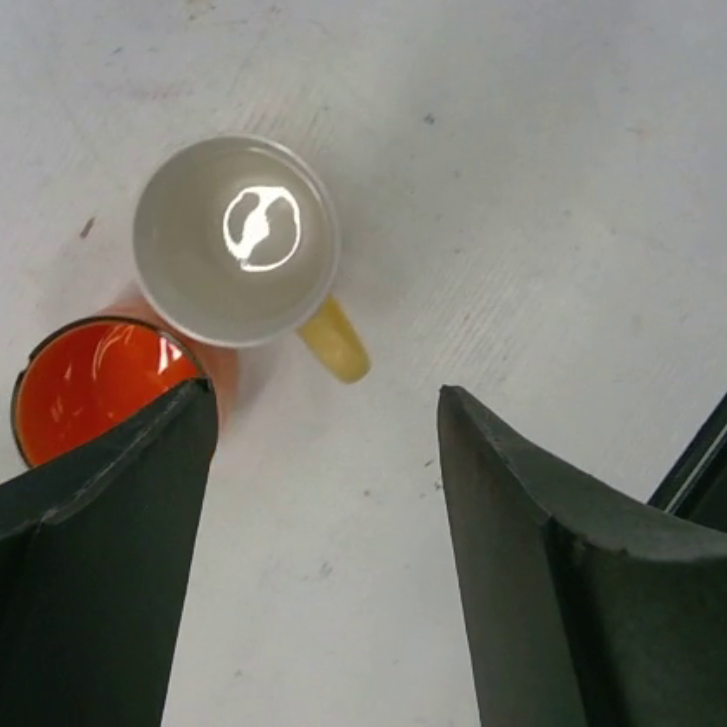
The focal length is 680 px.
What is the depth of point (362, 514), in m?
0.39
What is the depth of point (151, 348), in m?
0.36
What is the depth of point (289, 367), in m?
0.37
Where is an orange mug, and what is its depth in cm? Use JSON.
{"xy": [111, 362], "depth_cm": 35.2}
